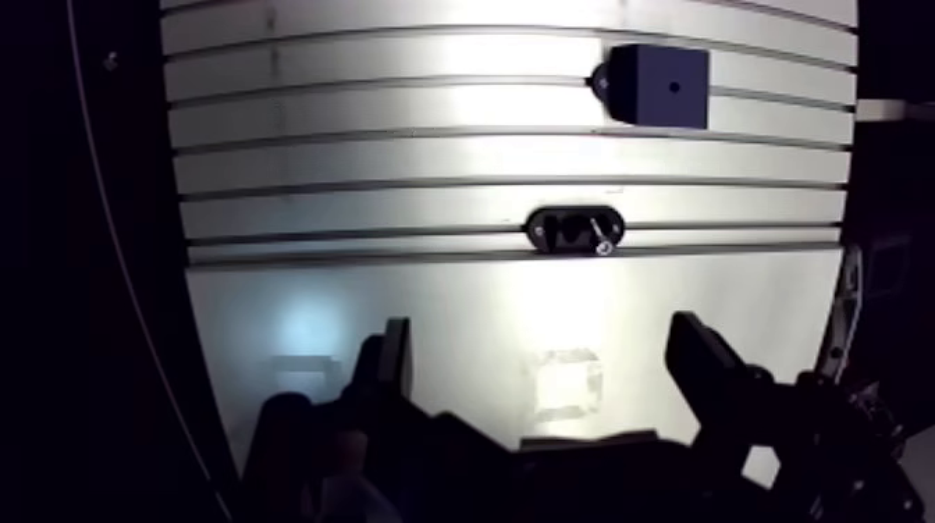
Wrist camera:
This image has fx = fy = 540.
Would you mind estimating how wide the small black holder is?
4.6 cm.

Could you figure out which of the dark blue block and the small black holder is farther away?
The small black holder.

